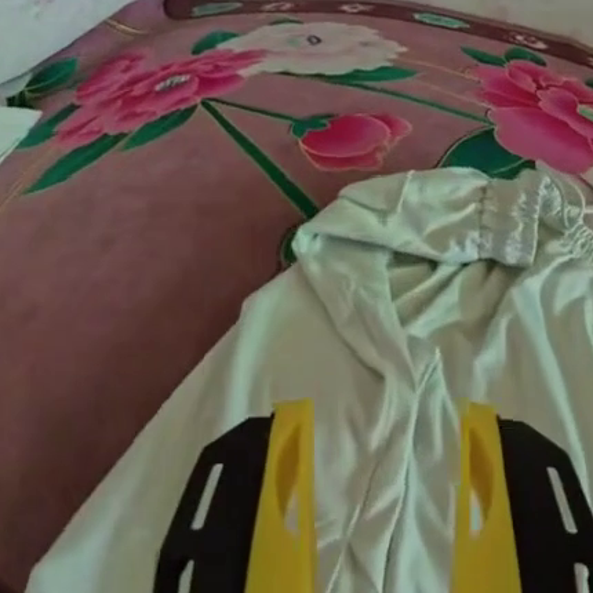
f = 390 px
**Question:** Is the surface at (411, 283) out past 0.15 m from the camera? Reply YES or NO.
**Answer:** YES.

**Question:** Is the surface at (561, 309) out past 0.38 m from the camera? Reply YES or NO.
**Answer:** NO.

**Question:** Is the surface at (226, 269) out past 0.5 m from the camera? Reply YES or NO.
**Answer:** NO.

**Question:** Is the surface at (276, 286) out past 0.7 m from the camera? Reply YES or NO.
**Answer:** NO.

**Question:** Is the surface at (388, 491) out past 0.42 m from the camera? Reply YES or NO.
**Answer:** NO.

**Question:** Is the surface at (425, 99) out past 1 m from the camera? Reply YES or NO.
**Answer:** NO.

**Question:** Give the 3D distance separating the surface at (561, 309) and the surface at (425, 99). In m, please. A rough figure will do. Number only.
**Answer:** 0.45

